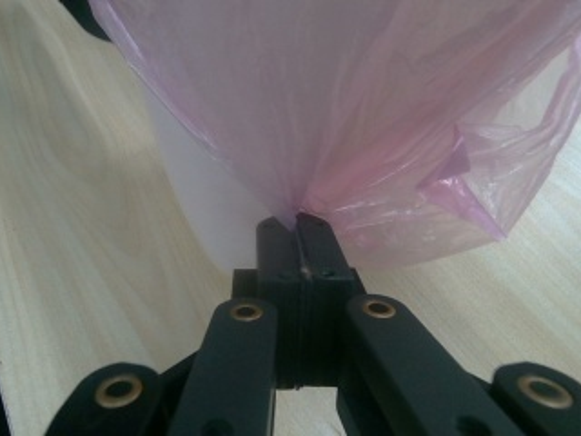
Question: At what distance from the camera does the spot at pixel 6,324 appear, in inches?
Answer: 5.7 in

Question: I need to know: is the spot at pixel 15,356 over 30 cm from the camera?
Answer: nope

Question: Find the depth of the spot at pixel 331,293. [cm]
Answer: 8.2 cm

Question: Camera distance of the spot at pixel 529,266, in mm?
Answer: 185 mm

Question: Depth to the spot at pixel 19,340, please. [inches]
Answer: 5.6 in

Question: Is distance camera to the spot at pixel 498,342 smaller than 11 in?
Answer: yep

